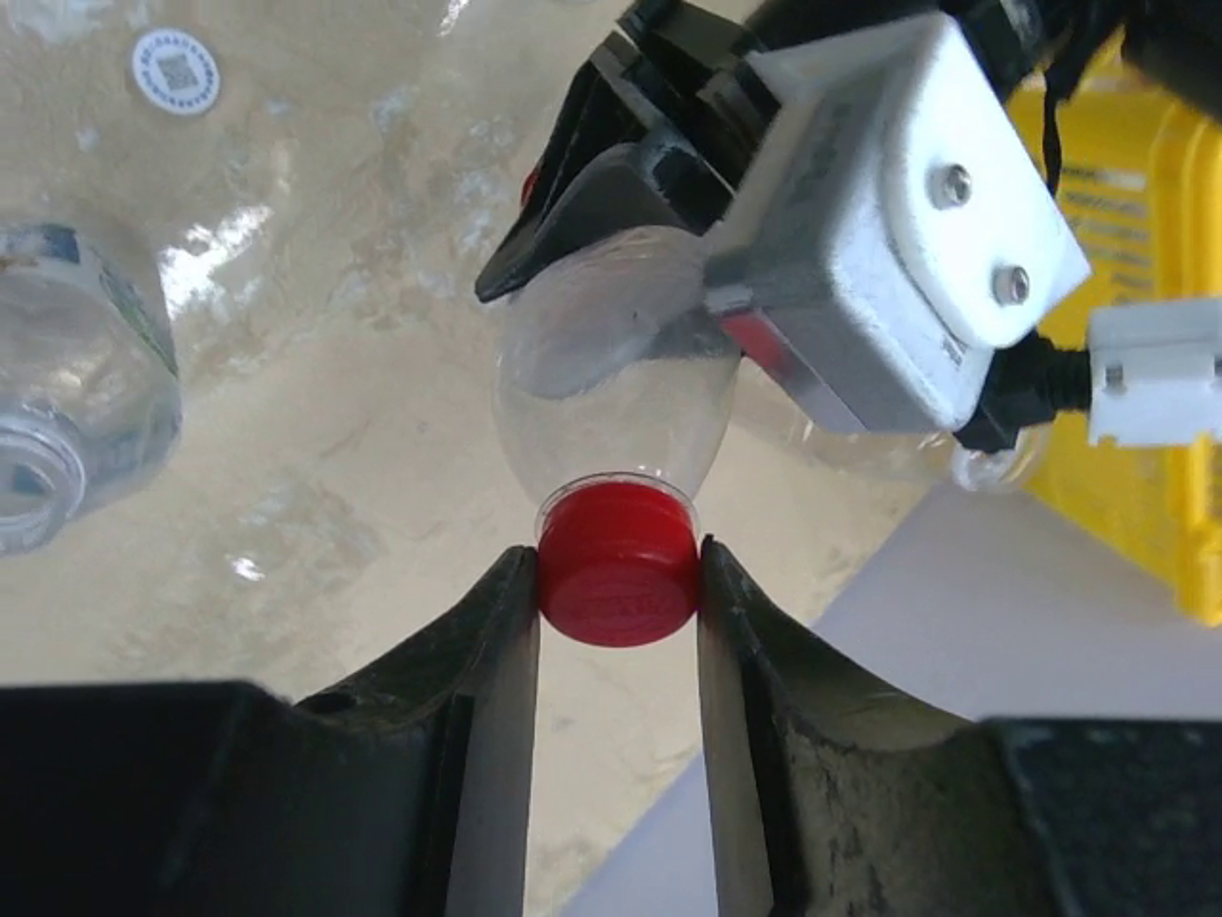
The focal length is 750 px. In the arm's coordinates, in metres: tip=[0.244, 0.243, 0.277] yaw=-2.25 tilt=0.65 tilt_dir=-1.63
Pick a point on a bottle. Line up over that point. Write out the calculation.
Bottle: at (90, 409)
Where the gripper would land: (323, 265)
Gap right in the picture ~ -0.088 m
Gap up in the picture ~ 0.011 m, ignoring height (the point only appears below the landing spot because of the viewpoint)
Picture right, in the arm's axes = (cos(yaw), sin(yaw)) = (cos(-2.25), sin(-2.25)) = (-0.628, -0.778)
Picture up, in the arm's axes = (-sin(yaw), cos(yaw)) = (0.778, -0.628)
Move = gap right * picture right + gap up * picture up = -0.088 * (-0.628, -0.778) + 0.011 * (0.778, -0.628) = (0.064, 0.062) m
Goal = tip + move = (0.244, 0.243) + (0.064, 0.062) = (0.308, 0.305) m
Length of the move = sqrt(0.064**2 + 0.062**2) = 0.089 m
Lined up already (within 0.02 m)? 0.089 >= 0.02, so no
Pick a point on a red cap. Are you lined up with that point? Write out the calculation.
Red cap: at (617, 539)
Where the gripper would land: (323, 265)
Gap right in the picture ~ -0.004 m
Gap up in the picture ~ 0.010 m, ignoring height (the point only appears below the landing spot because of the viewpoint)
Picture right, in the arm's axes = (cos(yaw), sin(yaw)) = (cos(-2.25), sin(-2.25)) = (-0.628, -0.778)
Picture up, in the arm's axes = (-sin(yaw), cos(yaw)) = (0.778, -0.628)
Move = gap right * picture right + gap up * picture up = -0.004 * (-0.628, -0.778) + 0.010 * (0.778, -0.628) = (0.010, -0.003) m
Goal = tip + move = (0.244, 0.243) + (0.010, -0.003) = (0.254, 0.240) m
Length of the move = sqrt(0.010**2 + (-0.003)**2) = 0.010 m
Lined up (within 0.02 m)? 0.010 < 0.02, so yes
